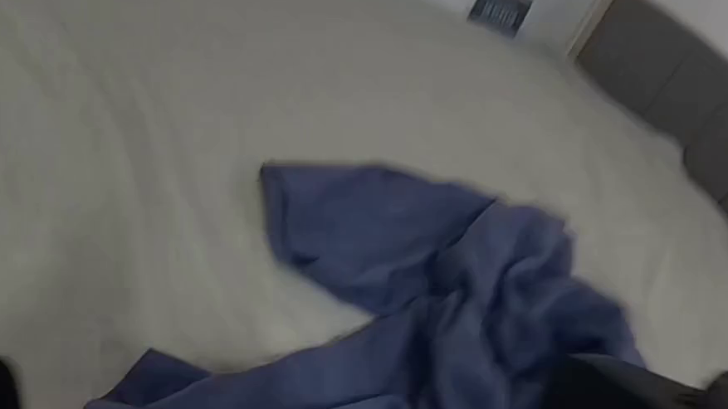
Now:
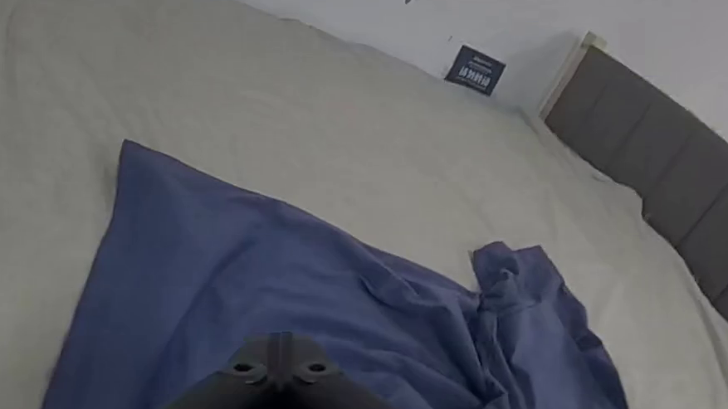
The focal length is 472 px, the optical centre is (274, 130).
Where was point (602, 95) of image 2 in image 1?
[637, 36]
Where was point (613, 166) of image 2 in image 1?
[651, 114]
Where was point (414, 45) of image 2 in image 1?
out of view
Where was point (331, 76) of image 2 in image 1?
[348, 14]
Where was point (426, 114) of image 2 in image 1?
[453, 55]
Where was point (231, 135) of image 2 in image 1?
[234, 89]
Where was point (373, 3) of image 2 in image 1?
out of view
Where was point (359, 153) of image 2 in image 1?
[385, 104]
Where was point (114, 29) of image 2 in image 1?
out of view
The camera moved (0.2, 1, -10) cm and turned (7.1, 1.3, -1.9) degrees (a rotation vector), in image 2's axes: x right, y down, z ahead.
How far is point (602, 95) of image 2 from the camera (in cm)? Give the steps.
Match in image 1: (637, 36)
Lens distortion: too large to triangulate
Depth by eye ≈ 103.6 cm
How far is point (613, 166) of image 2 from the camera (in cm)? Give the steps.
Match in image 1: (651, 114)
Lens distortion: too large to triangulate
Depth by eye ≈ 95.4 cm
